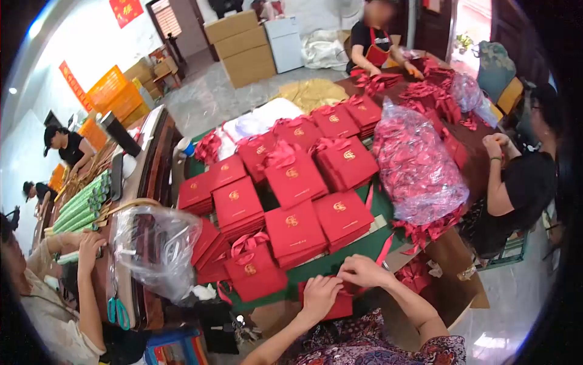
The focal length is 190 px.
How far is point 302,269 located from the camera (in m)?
0.511

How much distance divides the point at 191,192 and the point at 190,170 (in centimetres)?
22.0

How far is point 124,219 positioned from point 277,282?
0.483 m

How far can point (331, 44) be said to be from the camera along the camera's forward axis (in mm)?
1808

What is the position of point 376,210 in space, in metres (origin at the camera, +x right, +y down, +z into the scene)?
(0.301, 0.095, 0.552)

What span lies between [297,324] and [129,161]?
725mm

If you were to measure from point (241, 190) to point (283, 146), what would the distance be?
0.204 metres

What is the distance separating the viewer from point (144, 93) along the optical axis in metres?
2.225

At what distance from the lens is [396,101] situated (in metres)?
0.814

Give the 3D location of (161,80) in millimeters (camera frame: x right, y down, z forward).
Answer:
(-2098, -1740, 2378)

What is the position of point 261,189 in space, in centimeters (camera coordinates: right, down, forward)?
(-7.3, 2.8, 61.6)

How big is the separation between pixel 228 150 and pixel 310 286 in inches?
24.69

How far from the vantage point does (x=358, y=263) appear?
0.399 meters

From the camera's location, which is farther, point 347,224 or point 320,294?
point 347,224

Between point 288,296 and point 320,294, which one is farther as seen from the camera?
point 288,296

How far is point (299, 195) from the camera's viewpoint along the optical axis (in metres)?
0.535

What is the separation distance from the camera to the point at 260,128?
795 mm

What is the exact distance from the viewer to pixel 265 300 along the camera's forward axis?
0.464 meters

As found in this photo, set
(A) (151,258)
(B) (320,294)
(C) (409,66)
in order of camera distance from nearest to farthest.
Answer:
1. (B) (320,294)
2. (A) (151,258)
3. (C) (409,66)

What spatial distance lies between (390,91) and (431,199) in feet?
1.840

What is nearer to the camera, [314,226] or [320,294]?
[320,294]

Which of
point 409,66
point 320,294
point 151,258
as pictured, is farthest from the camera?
point 409,66

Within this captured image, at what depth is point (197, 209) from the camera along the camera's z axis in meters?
0.597
